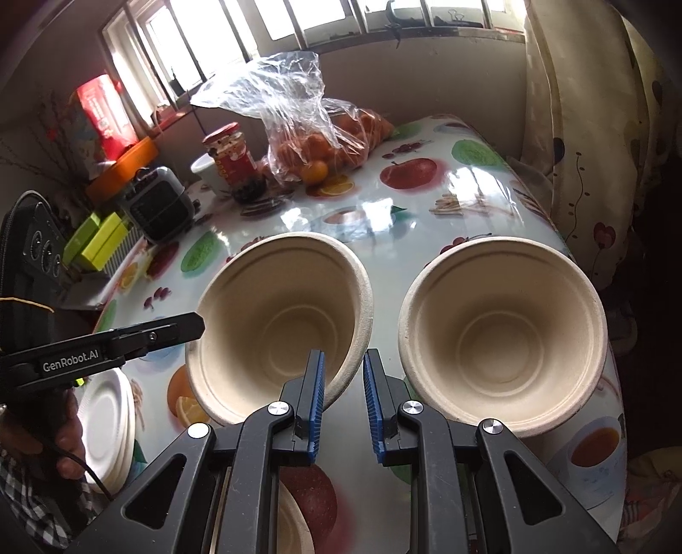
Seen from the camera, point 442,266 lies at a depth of 17 centimeters.
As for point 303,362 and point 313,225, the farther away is point 313,225.
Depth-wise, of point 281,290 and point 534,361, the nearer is point 534,361.
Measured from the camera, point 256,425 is 7 centimeters away.
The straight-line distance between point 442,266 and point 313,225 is 19 centimeters.
